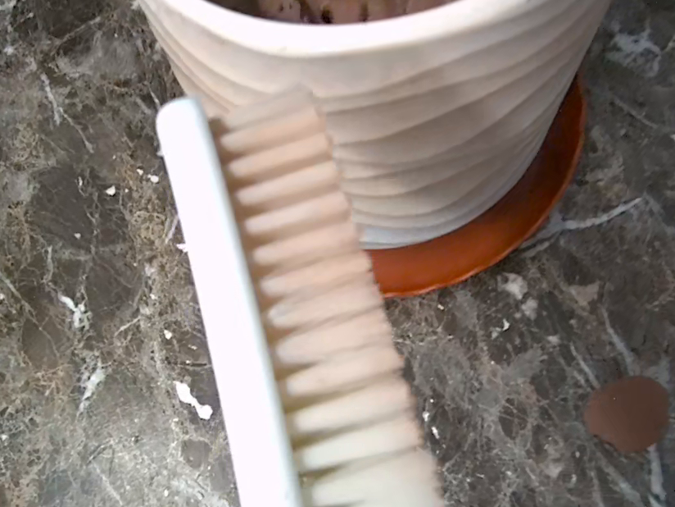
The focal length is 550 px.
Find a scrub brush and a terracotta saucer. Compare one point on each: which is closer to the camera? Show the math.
Scrub brush: at (332, 467), depth ~ 8.6 cm
Terracotta saucer: at (431, 265), depth ~ 30.4 cm
Comparison: 8.6 < 30.4
Closer: scrub brush
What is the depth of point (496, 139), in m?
0.215
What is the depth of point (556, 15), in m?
0.167
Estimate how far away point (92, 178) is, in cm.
38.2
